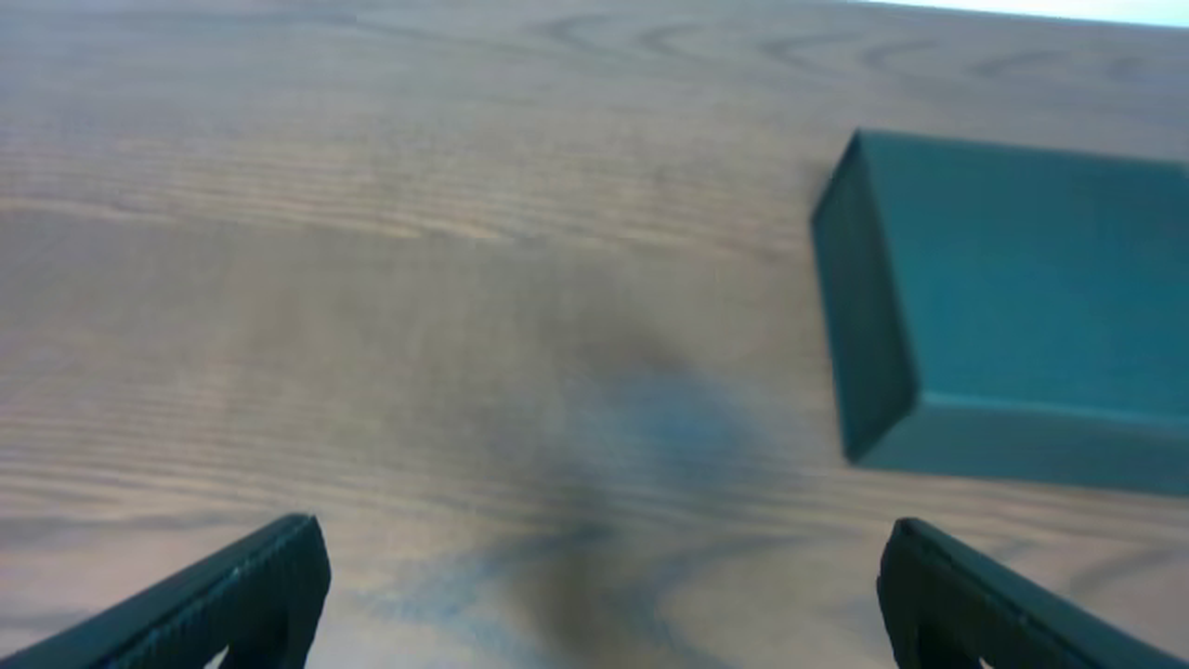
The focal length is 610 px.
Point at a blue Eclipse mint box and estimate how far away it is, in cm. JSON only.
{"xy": [1000, 249], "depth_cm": 30.1}
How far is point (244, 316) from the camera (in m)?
0.348
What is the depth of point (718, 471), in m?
0.317
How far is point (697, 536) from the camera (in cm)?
29.8
